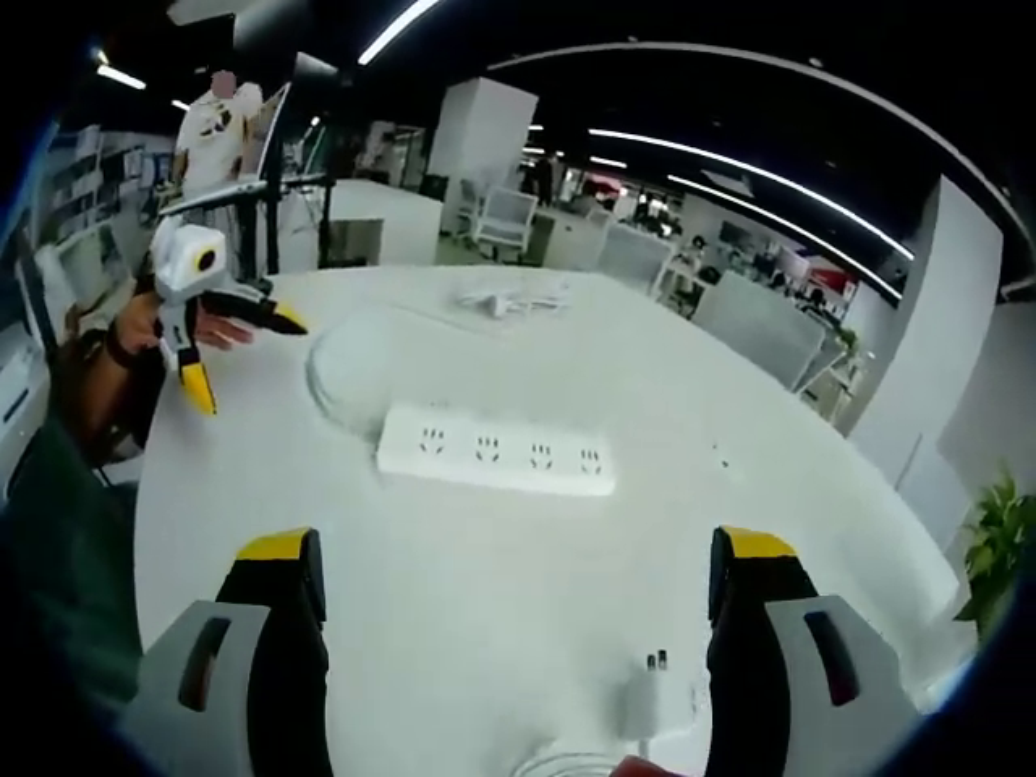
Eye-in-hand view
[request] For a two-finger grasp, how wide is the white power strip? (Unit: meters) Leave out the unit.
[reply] 0.056
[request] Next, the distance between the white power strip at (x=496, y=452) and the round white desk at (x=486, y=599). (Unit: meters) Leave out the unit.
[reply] 0.118
